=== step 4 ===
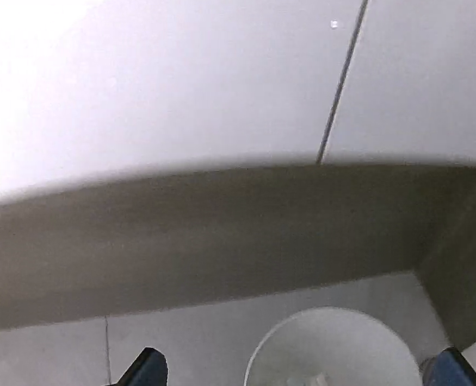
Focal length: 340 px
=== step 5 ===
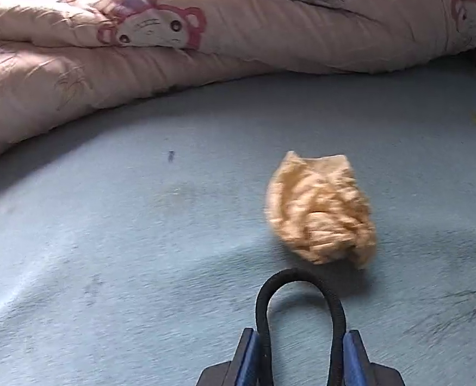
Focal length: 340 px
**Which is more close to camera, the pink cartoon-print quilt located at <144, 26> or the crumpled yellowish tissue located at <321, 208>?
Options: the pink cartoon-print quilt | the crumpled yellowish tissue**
the crumpled yellowish tissue

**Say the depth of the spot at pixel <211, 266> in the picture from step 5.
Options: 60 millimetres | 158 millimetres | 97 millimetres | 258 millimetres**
158 millimetres

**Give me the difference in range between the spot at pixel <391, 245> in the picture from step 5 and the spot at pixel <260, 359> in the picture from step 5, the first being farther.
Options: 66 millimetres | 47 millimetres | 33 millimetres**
47 millimetres

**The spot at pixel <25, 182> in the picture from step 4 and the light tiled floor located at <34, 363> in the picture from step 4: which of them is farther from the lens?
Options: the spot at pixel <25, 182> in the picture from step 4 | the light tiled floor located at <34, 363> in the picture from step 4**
the light tiled floor located at <34, 363> in the picture from step 4

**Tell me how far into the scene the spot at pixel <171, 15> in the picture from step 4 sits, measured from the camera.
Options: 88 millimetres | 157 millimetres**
88 millimetres

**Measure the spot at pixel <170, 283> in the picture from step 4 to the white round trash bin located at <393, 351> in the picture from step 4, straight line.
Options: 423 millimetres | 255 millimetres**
423 millimetres

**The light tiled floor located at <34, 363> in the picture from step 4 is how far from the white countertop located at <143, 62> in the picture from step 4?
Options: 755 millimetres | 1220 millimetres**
755 millimetres

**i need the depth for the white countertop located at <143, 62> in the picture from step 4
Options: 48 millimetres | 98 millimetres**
98 millimetres

